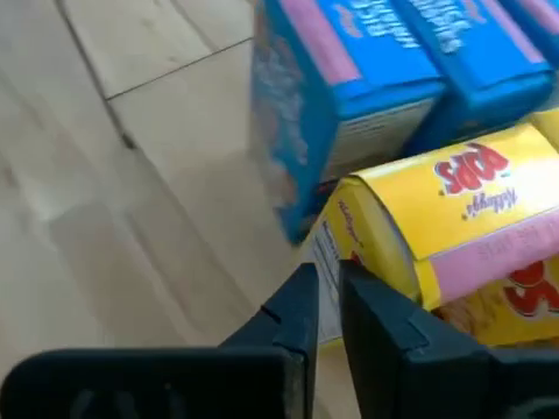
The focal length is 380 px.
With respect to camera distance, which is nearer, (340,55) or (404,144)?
(340,55)

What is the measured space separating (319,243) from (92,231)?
0.641ft

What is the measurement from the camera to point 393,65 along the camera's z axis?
121mm

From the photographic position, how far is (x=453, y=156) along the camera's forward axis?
0.11m

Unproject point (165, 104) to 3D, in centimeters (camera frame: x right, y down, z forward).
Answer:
(-7.6, -7.1, 25.9)

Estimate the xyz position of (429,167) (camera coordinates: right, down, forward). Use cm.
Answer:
(4.2, -1.2, 10.3)

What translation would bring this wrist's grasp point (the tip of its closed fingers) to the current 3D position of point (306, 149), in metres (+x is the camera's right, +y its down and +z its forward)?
(-0.005, -0.043, 0.043)

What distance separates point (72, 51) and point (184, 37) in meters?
0.09

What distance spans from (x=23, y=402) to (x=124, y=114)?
0.24 metres

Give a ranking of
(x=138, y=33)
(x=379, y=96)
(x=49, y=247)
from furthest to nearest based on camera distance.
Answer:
(x=138, y=33) → (x=49, y=247) → (x=379, y=96)

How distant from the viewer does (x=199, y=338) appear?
24.2 cm

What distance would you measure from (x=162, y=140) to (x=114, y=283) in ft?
0.32

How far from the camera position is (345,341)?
0.314ft

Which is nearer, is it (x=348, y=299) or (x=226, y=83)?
(x=348, y=299)

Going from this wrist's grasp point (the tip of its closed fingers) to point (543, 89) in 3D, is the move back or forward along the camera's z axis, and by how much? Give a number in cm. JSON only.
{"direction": "forward", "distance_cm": 2.2}

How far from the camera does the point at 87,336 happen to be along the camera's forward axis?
0.24 metres

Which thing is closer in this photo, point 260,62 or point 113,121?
point 260,62

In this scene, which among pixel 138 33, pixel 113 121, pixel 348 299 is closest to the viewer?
pixel 348 299

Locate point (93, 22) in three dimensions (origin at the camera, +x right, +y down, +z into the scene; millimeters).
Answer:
(-163, -165, 340)

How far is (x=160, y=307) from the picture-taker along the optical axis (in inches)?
9.74

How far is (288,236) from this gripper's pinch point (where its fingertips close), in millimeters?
117

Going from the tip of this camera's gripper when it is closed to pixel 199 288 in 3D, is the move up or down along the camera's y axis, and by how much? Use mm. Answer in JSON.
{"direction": "down", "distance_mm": 34}

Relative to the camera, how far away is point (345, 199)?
10.6 centimetres

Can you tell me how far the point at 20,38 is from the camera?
0.32 m

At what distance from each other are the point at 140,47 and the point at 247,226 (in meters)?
0.21

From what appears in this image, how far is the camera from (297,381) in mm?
45

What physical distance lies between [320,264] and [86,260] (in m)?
0.19
